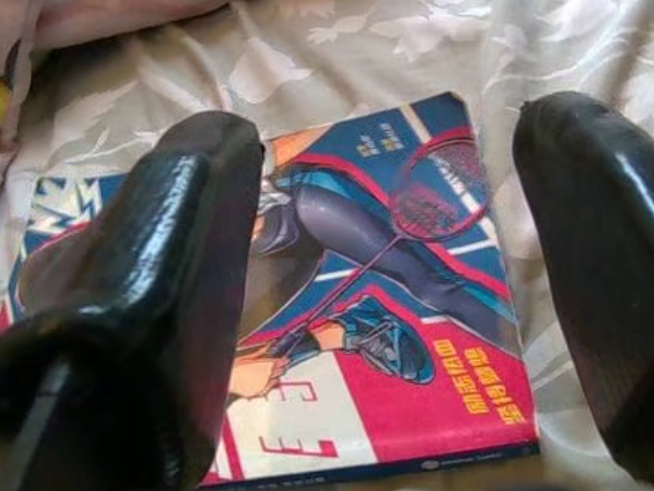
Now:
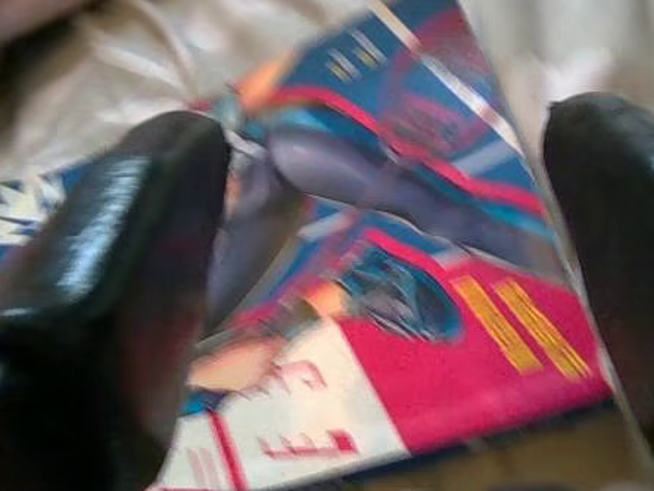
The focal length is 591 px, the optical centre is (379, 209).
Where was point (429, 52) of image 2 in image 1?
[440, 153]
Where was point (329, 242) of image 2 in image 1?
[337, 290]
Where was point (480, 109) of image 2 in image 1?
[473, 209]
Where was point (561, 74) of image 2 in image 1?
hidden
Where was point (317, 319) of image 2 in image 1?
[319, 349]
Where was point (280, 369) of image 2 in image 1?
[284, 385]
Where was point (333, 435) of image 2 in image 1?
[321, 443]
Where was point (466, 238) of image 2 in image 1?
[447, 307]
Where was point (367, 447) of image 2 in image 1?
[347, 456]
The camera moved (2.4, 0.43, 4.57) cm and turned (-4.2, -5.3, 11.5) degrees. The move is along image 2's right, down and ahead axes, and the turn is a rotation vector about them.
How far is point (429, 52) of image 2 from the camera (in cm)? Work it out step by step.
Match in image 1: (440, 153)
Lens distortion: small
Corrected for the turn = (440, 153) rotated by (4.2, 5.3, -11.5) degrees = (479, 91)
Disparity in x = 479 − 429 = 50 px
Pixels from centre = 479 − 379 = 100 px
Depth = (focal length × move right − pixels from centre × move ahead) / disparity = (591 × 2.4 − 100 × 4.57) / 50 = (1418.4 − 457) / 50 = 961.4 / 50 = 19.2 cm
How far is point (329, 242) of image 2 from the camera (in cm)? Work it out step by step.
Match in image 1: (337, 290)
Lens distortion: small
Corrected for the turn = (337, 290) rotated by (4.2, 5.3, -11.5) degrees = (404, 248)
Disparity in x = 404 − 329 = 75 px
Pixels from centre = 404 − 379 = 25 px
Depth = (focal length × move right − pixels from centre × move ahead) / disparity = (591 × 2.4 − 25 × 4.57) / 75 = (1418.4 − 114.25) / 75 = 1304.15 / 75 = 17.4 cm
